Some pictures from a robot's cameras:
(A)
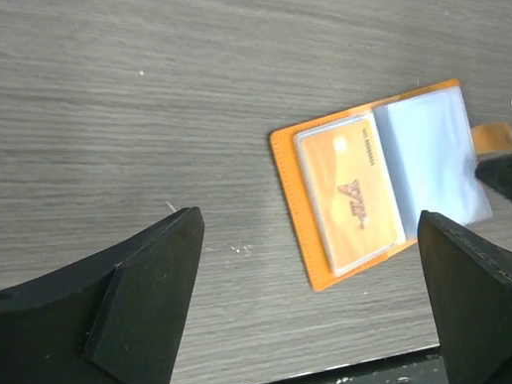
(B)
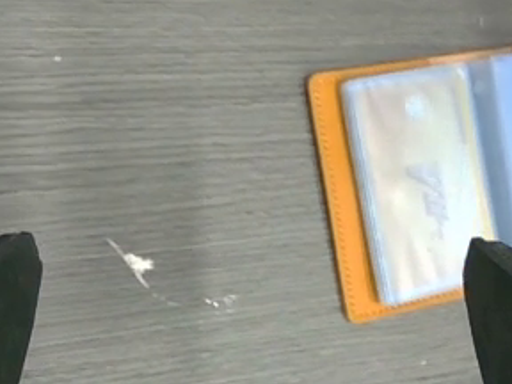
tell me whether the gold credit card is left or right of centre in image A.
right
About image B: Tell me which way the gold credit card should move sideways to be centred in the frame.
left
